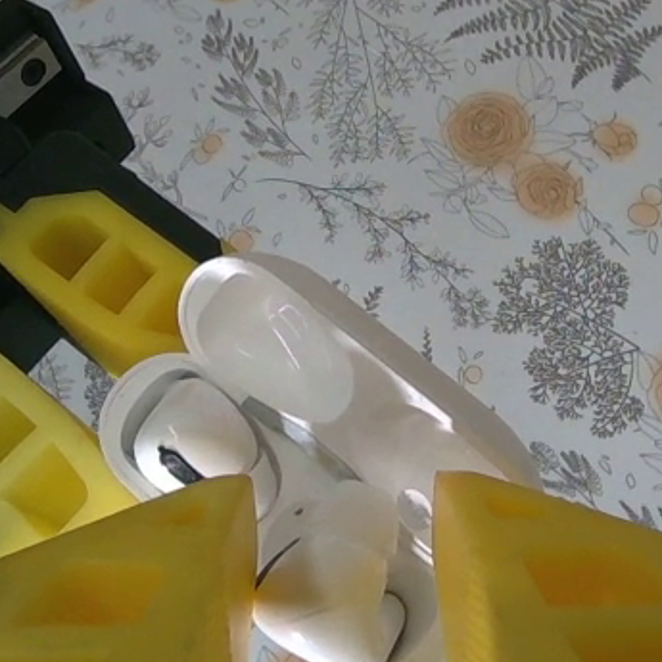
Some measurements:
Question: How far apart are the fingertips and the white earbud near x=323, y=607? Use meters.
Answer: 0.012 m.

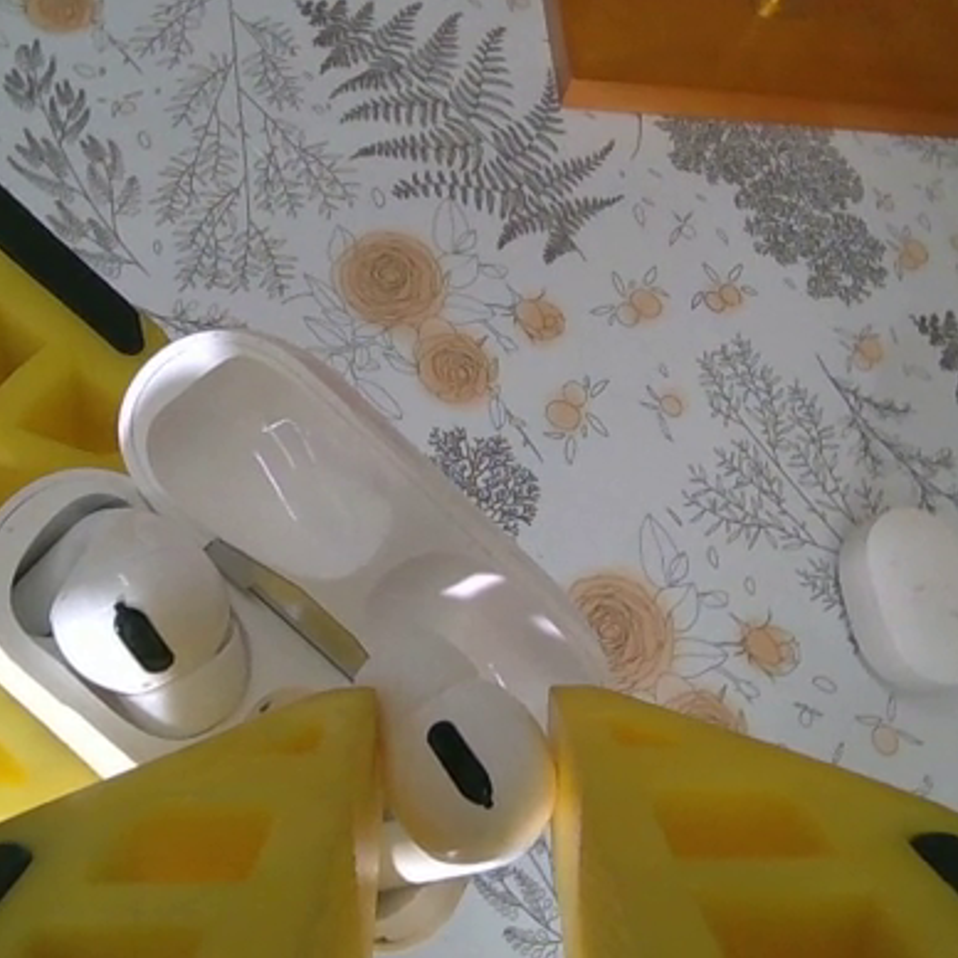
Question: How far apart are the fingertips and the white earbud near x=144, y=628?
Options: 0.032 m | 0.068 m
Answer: 0.032 m

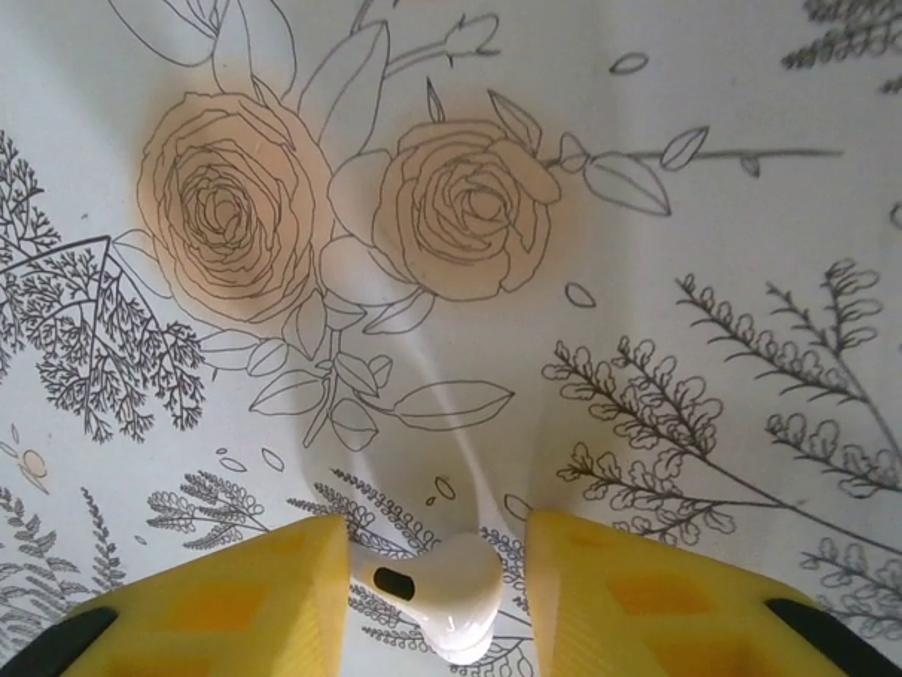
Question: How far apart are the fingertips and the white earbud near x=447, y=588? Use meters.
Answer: 0.007 m.

